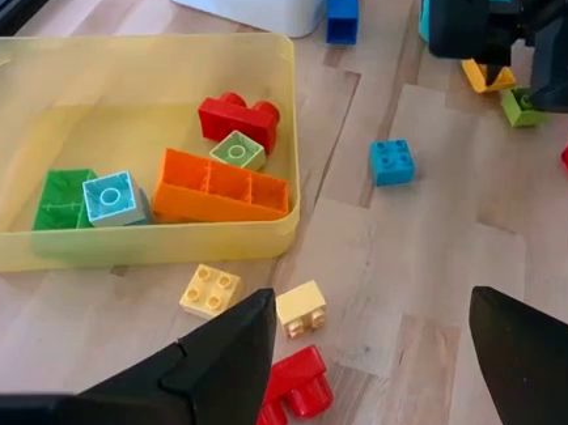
Input: If the photo is cropped starting at the upper edge, would the blue block at pixel column 391, row 161 be removed before the small yellow block at pixel column 301, row 304?
A. yes
B. no
Output: A.
Input: If this shot were printed on clear film and looked at from the back, would the small yellow block at pixel column 301, row 304 appear on the right or left of the blue block at pixel column 391, row 161?
A. right
B. left
Output: A.
Input: If the small yellow block at pixel column 301, row 304 is tapped gently on its left side as the camera sees it, so it shifts a bit, are the blue block at pixel column 391, row 161 and the small yellow block at pixel column 301, row 304 further apart or closer together afterwards?
A. further apart
B. closer together
Output: B.
Input: Would a line sliding down from the top of the photo reach the blue block at pixel column 391, row 161 before the small yellow block at pixel column 301, row 304?
A. yes
B. no
Output: A.
